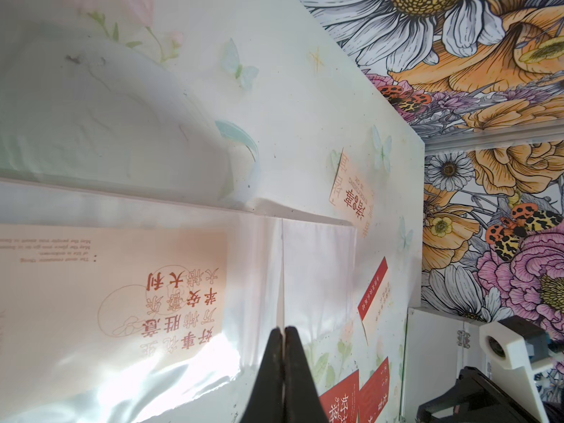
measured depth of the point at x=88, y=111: 0.16 m
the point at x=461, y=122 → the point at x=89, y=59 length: 0.77 m
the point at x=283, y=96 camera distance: 0.29 m
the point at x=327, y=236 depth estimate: 0.34 m
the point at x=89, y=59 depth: 0.16 m
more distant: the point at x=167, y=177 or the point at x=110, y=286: the point at x=167, y=177
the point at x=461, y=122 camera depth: 0.62 m
